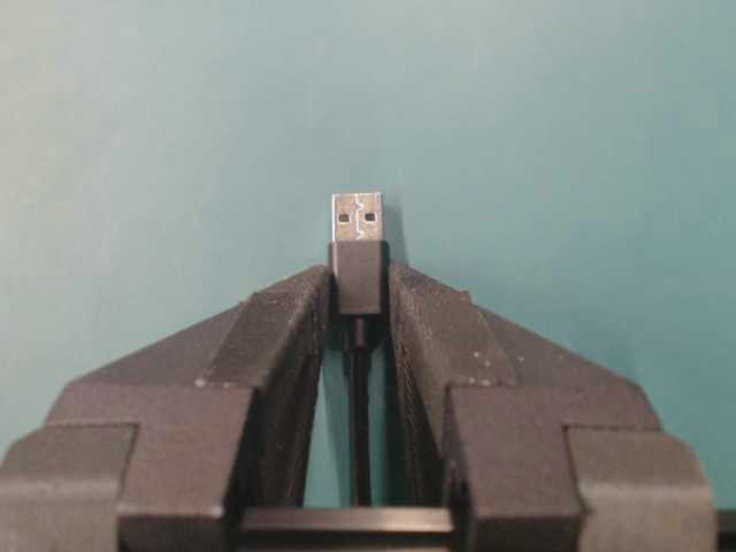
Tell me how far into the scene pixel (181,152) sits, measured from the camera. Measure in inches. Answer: It's roughly 7.1 in from the lens.
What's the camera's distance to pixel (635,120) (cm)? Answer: Pixel (635,120) sits about 16.7 cm away.
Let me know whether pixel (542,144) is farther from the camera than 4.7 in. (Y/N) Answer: Y.
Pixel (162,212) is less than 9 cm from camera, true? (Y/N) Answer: N.
